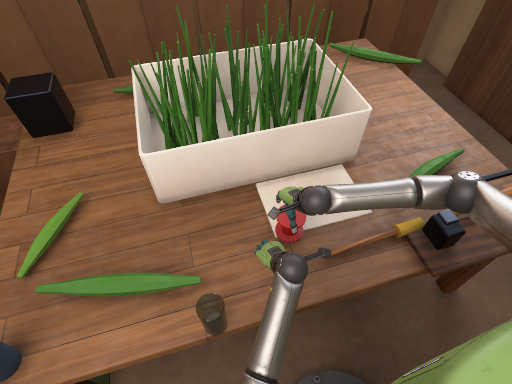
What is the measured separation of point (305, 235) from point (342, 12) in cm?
187.1

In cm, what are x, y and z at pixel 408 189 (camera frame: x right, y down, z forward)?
(34.1, -0.6, 70.7)

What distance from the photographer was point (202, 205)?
1.207 m

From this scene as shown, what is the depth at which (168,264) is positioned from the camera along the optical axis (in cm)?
105.5

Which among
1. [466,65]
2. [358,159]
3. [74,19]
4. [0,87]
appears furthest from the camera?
[466,65]

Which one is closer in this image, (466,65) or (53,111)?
(53,111)

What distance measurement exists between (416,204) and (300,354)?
1102 mm

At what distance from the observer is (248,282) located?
1.013 m

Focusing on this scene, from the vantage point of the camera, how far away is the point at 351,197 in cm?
71.6

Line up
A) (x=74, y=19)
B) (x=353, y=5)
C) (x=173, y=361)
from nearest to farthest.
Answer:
(x=173, y=361) → (x=74, y=19) → (x=353, y=5)

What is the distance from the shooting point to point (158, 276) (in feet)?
3.180

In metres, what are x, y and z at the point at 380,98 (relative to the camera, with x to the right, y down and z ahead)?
(0.642, -0.482, 1.629)

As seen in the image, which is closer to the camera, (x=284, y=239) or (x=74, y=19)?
(x=284, y=239)

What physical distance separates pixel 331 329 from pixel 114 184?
1.233 metres

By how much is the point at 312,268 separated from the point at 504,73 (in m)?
2.405

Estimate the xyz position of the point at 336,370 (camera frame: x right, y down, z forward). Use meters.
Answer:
(0.375, 0.832, 1.472)

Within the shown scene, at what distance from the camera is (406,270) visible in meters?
1.035

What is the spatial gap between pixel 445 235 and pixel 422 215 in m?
0.187

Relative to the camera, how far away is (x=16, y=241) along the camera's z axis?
111.4 centimetres

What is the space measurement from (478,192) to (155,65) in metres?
1.277

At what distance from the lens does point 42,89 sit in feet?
4.320

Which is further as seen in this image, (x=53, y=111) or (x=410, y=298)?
(x=410, y=298)

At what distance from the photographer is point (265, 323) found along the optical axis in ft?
2.171
